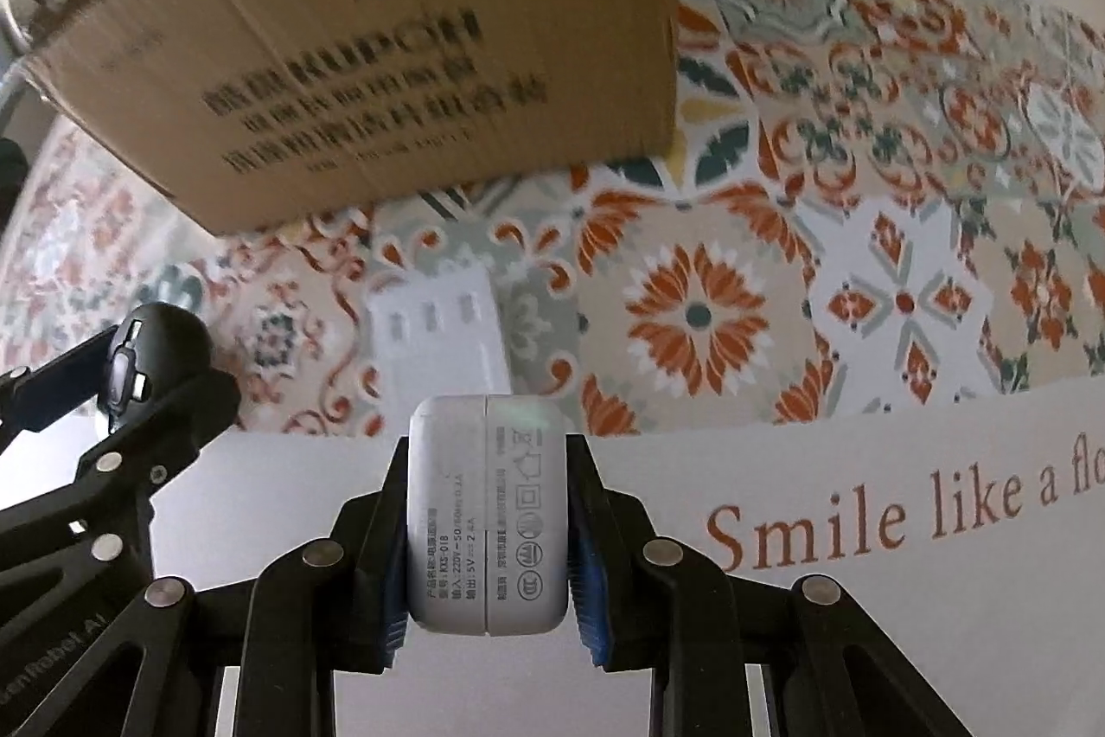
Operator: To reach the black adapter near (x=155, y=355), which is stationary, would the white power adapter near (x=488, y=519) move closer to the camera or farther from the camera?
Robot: farther
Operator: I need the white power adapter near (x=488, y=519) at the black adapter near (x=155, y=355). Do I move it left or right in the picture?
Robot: left
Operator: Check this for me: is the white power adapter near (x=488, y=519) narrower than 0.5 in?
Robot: no
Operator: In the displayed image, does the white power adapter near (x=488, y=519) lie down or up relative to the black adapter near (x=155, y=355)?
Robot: down
